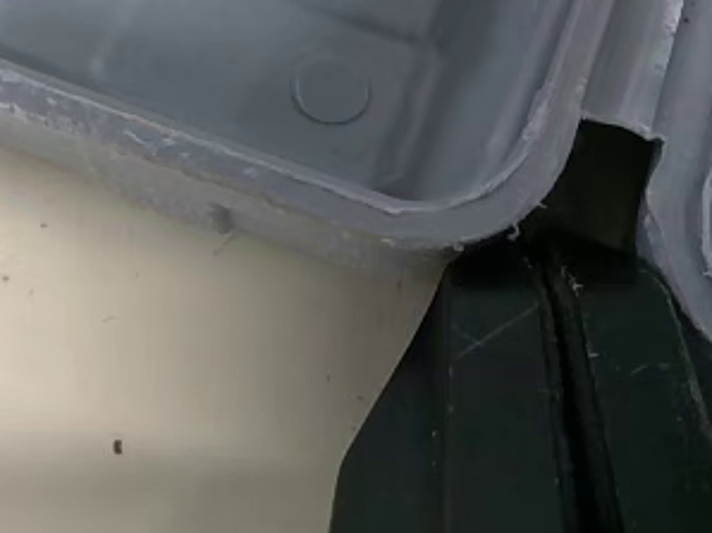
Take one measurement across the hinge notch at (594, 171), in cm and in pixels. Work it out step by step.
Real span ≈ 1.1 cm
Opposite edges: (578, 235), (606, 126)
Apparent span = √((606 − 578)² + (235 − 126)²) = 113 px
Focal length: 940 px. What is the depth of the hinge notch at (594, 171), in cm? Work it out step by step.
Depth = focal length × real span / apparent span = 940 × 1.1 / 113 = 9.2 cm
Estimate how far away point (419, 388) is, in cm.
7.2
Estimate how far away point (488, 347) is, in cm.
7.1
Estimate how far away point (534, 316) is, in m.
0.08
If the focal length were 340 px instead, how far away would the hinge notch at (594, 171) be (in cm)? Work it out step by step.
Depth = focal length × real span / apparent span = 340 × 1.1 / 113 = 3.3 cm
